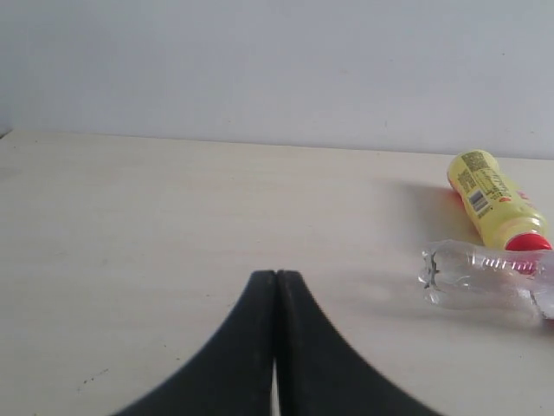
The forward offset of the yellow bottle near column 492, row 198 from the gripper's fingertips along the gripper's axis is 35.1 centimeters.
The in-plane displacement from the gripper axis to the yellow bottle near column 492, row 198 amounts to 24.4 centimeters to the right and 10.8 centimeters down.
